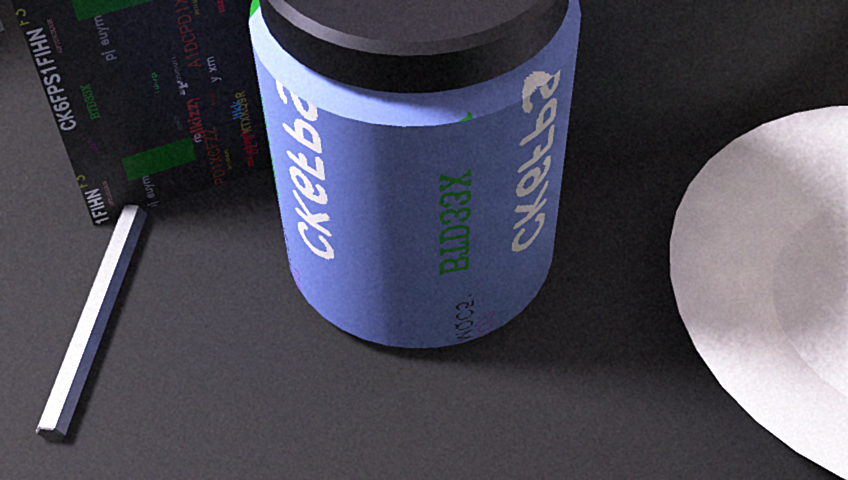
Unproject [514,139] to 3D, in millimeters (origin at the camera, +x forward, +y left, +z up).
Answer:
(268, -21, 24)

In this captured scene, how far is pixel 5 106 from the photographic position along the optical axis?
39.7cm

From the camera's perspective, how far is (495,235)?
292mm

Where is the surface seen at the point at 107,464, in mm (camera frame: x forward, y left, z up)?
(307, 86, -61)

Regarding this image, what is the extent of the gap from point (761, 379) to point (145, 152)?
0.193 meters

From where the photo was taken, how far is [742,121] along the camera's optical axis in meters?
0.383

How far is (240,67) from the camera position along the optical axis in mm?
339

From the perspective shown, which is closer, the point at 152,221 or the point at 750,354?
the point at 750,354

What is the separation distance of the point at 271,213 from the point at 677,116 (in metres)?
0.135

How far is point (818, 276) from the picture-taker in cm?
34.0

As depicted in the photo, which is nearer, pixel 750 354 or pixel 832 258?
pixel 750 354

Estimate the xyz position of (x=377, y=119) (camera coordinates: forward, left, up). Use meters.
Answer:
(0.255, 0.010, 0.027)

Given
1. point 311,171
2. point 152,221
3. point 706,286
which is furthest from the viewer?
point 152,221

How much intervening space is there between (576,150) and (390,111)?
13.7 cm

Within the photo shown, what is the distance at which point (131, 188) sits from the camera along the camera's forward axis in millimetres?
356

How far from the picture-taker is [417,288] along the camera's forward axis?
0.987ft

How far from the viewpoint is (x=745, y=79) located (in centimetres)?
36.4

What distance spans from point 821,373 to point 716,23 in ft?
0.351

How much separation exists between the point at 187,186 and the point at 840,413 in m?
0.208

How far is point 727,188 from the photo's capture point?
1.147 feet

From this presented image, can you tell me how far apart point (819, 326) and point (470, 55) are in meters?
0.148

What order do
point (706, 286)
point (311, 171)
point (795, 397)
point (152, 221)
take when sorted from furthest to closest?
1. point (152, 221)
2. point (706, 286)
3. point (795, 397)
4. point (311, 171)

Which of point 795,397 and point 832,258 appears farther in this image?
point 832,258
